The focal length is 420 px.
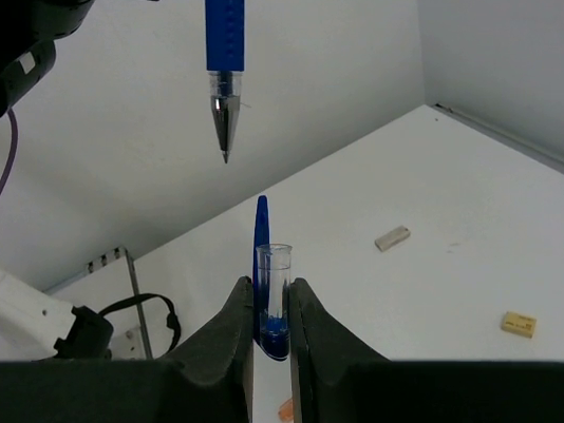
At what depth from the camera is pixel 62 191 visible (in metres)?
0.782

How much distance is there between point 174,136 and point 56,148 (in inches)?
8.27

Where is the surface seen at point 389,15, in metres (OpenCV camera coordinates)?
(0.222, -0.406, 0.871)

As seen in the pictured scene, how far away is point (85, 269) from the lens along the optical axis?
2.781ft

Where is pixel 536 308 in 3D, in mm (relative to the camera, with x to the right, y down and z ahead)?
(315, 120, 506)

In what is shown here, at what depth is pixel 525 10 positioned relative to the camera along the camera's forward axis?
66.5 cm

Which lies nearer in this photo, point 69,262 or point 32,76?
point 32,76

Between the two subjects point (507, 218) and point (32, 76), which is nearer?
point (32, 76)

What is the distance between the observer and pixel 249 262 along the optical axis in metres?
0.717

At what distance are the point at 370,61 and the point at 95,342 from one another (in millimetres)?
758

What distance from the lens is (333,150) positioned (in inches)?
38.89

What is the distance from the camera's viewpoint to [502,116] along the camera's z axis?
2.665 ft

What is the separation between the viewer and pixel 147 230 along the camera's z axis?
2.937 ft

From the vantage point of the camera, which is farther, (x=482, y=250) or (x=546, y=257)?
(x=482, y=250)

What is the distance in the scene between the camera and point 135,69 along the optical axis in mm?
729

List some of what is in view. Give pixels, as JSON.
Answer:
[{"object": "blue clip", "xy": [262, 223]}]

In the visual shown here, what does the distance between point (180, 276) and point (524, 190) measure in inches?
23.27

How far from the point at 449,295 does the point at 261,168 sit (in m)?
0.511
